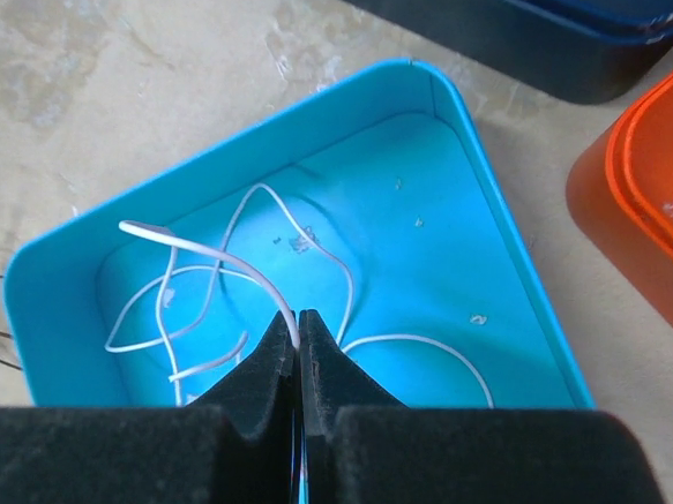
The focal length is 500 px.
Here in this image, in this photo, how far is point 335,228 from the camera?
21.5 centimetres

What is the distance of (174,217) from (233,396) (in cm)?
16.3

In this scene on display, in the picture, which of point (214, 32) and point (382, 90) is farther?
point (214, 32)

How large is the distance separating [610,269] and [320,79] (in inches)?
5.53

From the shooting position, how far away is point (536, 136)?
0.663 feet

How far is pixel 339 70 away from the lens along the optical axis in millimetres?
221

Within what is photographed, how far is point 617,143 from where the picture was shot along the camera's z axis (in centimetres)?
14.6

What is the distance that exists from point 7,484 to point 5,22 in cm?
32.0

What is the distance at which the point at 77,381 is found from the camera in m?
0.204

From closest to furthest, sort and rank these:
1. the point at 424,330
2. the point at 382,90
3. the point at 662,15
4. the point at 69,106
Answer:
the point at 662,15 → the point at 382,90 → the point at 424,330 → the point at 69,106

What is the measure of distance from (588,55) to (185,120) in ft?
0.552

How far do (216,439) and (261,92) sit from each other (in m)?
0.216

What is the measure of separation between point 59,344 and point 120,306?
3.8 cm

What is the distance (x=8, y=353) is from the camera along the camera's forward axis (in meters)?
0.254

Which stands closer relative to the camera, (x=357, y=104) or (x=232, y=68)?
(x=357, y=104)

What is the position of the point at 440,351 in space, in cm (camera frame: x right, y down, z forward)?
(4.1, 4.0, 20.3)

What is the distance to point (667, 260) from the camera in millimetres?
146

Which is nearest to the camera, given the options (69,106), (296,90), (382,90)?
(382,90)

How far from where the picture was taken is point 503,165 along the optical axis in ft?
0.670

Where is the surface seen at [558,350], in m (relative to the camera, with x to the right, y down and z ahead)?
(0.076, 0.034, 0.177)

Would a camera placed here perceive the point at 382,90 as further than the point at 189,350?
No

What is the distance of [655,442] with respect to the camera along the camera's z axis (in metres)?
0.187

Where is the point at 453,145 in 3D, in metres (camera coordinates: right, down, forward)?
(0.046, -0.042, 0.206)
